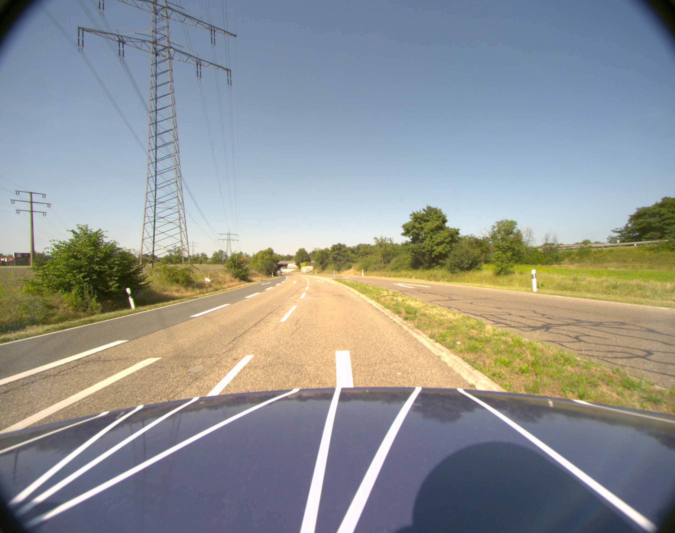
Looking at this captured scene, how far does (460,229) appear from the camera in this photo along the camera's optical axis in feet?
96.3

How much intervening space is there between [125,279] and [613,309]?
22601 millimetres

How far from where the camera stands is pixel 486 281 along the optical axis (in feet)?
61.4

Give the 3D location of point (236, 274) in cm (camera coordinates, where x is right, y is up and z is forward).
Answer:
(-1509, -86, 3510)

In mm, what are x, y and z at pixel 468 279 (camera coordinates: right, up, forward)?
(11964, -997, 21873)

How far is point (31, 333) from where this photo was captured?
25.5 ft

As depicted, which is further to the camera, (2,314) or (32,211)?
(32,211)

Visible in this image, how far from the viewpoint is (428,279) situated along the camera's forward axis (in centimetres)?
2695

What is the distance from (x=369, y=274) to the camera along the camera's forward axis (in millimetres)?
43977

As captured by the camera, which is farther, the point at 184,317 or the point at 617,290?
the point at 617,290

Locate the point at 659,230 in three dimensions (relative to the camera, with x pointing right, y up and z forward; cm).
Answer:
(7526, 900, 5560)

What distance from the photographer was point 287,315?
29.2 ft

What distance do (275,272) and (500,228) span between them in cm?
5258

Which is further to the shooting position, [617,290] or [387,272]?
[387,272]

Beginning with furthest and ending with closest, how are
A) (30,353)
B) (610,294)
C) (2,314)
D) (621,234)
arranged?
(621,234) → (610,294) → (2,314) → (30,353)

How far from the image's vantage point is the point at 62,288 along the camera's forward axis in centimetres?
1098

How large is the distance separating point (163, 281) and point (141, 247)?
28.1 metres

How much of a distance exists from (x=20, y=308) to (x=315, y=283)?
21.2m

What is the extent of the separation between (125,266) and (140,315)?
405 centimetres

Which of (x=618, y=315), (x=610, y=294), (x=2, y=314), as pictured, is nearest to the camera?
(x=618, y=315)

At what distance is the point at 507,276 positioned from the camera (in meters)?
18.4

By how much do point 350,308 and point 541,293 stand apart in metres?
10.2

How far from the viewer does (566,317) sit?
7.12m
